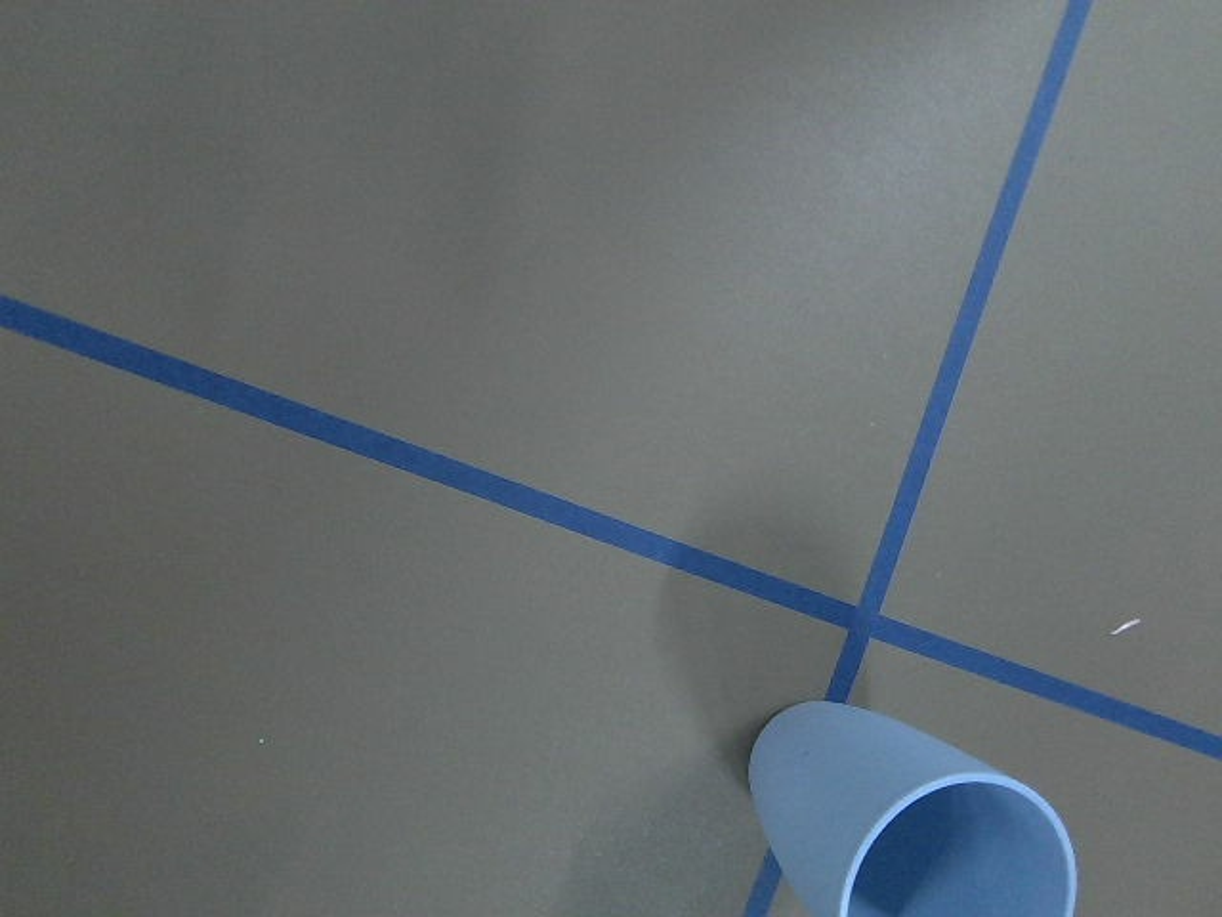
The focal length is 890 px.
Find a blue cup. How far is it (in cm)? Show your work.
Pixel: (974, 831)
Edges: (757, 809), (1051, 809)
Size in pixels = 1051 − 757 = 294 px
Physical size ≈ 10.1 cm
Distance from the camera = focal length × physical size / size in pixels = 890 × 10.1 / 294 = 30.6 cm
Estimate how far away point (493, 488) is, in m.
0.331
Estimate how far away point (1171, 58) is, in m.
0.379
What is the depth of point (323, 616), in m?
0.322
